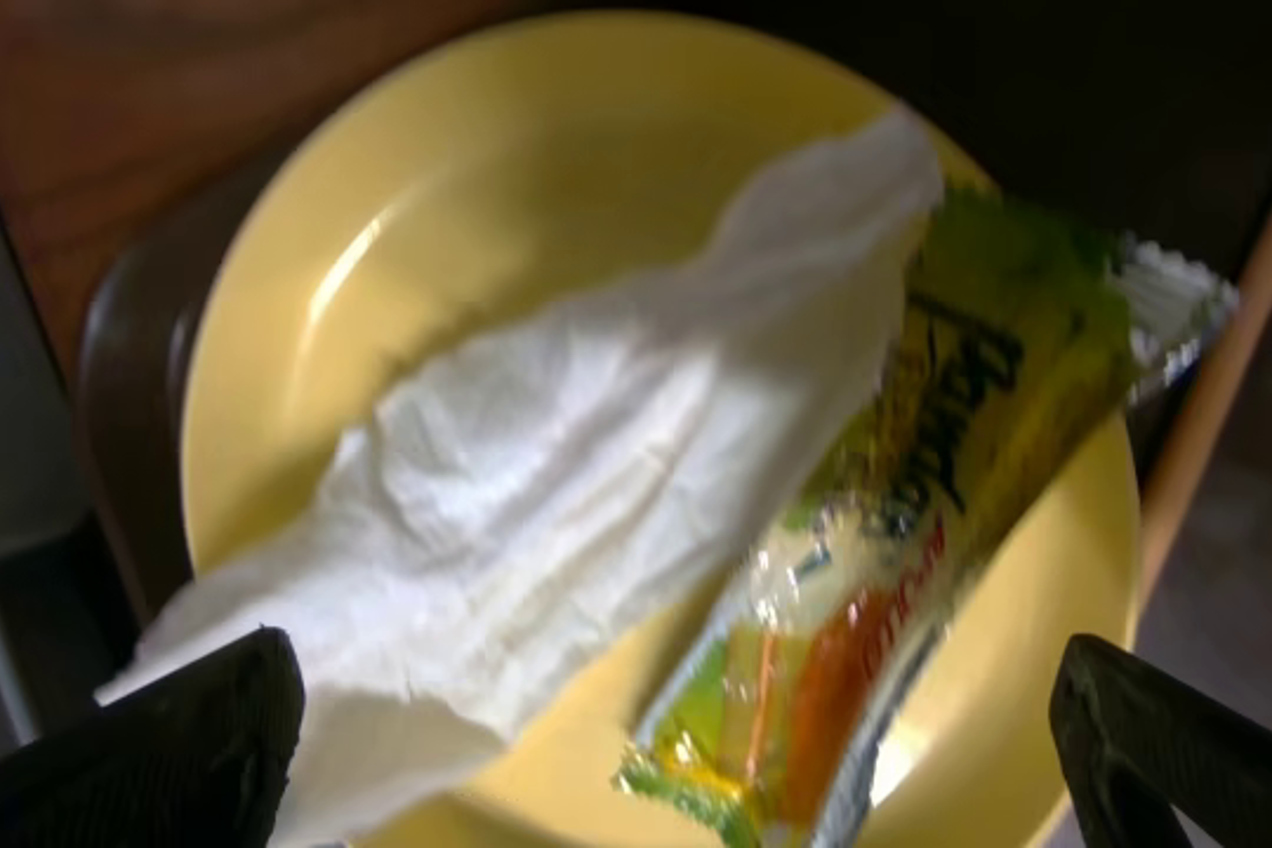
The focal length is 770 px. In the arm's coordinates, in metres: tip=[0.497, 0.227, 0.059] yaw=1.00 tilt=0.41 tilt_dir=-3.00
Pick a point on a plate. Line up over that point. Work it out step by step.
Plate: at (528, 168)
Where the gripper would land: (730, 594)
Gap right in the image ≈ -0.043 m
Gap up in the image ≈ 0.076 m
Image right, in the arm's axes = (cos(yaw), sin(yaw)) = (cos(1.00), sin(1.00)) = (0.540, 0.841)
Image up, in the arm's axes = (-sin(yaw), cos(yaw)) = (-0.841, 0.540)
Move = gap right × image right + gap up × image up = -0.043 × (0.540, 0.841) + 0.076 × (-0.841, 0.540) = (-0.087, 0.005) m
Target = tip + move = (0.497, 0.227) + (-0.087, 0.005) = (0.410, 0.232) m
Length of the move = √((-0.087)² + 0.005²) = 0.087 m
Lined up to begin with (within 0.02 m)? 0.087 ≥ 0.02, so no
